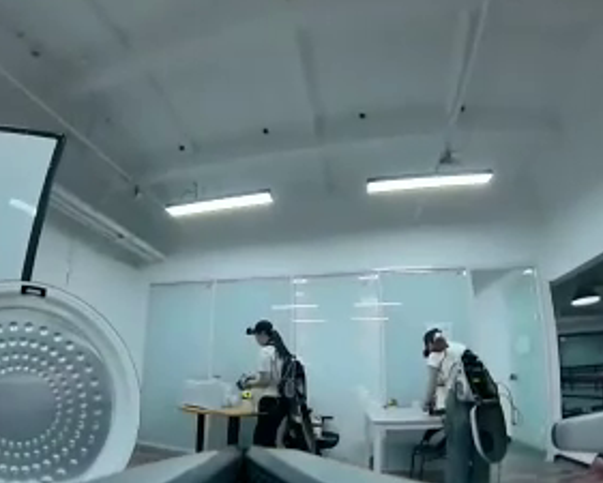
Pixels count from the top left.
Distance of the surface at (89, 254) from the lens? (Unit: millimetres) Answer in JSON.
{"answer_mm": 3581}
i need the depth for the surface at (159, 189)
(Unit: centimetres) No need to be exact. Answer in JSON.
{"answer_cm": 435}
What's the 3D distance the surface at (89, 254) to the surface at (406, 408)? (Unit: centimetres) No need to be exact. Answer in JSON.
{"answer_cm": 411}
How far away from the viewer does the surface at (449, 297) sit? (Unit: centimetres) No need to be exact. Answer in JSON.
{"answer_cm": 387}
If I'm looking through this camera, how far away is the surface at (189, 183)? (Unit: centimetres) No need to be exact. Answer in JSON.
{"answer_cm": 425}
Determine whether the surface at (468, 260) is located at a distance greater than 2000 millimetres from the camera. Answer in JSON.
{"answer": true}
